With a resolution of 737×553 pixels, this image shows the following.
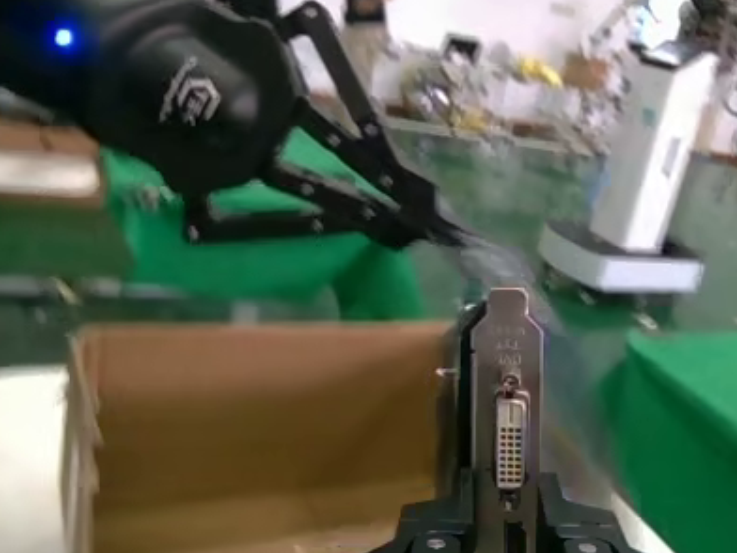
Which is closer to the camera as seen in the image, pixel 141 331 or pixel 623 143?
pixel 141 331

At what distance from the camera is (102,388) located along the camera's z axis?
0.58 m

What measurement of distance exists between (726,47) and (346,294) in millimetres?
2211

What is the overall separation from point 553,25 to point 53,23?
242.33 inches

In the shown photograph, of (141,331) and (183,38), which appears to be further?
(141,331)

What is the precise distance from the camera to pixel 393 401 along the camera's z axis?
0.67 m

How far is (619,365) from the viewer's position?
1161 mm

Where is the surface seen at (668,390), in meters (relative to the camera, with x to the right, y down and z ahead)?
(0.440, 0.168, 1.050)

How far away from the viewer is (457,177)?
468.6cm

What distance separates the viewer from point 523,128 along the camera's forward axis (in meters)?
5.58

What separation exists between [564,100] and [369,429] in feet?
17.46

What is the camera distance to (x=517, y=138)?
18.340 ft

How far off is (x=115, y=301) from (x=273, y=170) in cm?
236.1

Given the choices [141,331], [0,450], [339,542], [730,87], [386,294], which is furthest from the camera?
[730,87]

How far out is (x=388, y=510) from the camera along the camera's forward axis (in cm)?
67.1

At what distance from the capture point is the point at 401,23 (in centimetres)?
559.5

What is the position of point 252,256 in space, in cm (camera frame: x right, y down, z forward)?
(-22.4, -4.1, 150.1)
